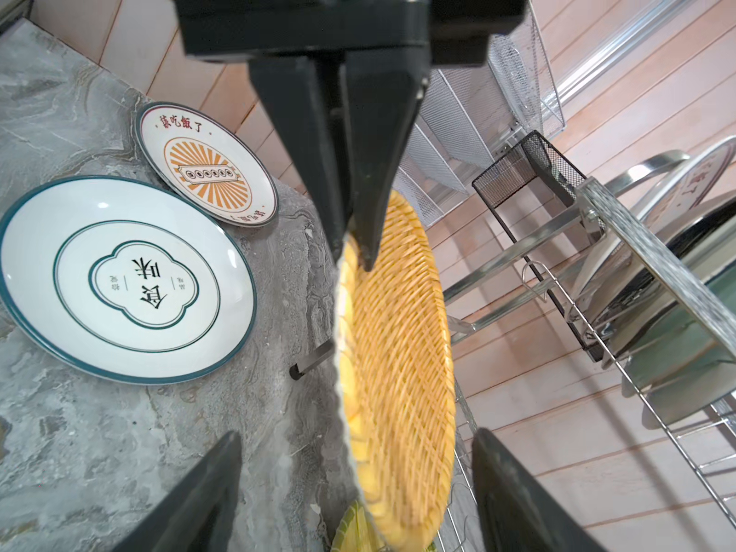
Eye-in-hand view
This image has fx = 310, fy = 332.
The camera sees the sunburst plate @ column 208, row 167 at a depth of 43 centimeters.
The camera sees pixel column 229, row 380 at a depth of 29 centimeters.
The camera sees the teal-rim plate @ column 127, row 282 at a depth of 26 centimeters.
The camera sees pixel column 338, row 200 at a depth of 11 centimeters.
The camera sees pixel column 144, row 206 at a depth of 31 centimeters.
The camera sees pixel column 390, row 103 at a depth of 9 centimeters.
